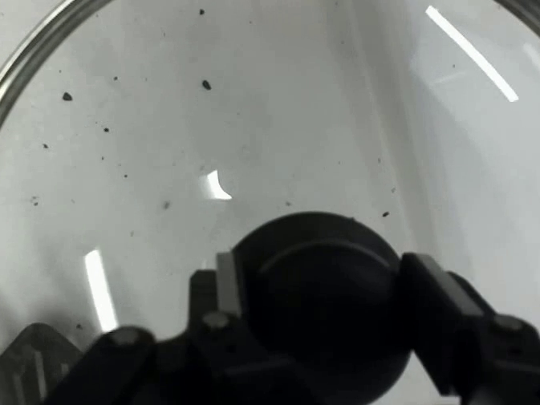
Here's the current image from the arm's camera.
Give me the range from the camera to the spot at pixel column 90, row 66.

36.0 centimetres.

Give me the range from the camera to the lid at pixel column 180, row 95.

37.5 centimetres.

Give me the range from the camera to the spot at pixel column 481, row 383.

11.7 centimetres.

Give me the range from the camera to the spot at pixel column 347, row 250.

16.0 centimetres.

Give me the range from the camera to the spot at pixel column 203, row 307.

13.8 centimetres.

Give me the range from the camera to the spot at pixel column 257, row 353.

11.3 centimetres.

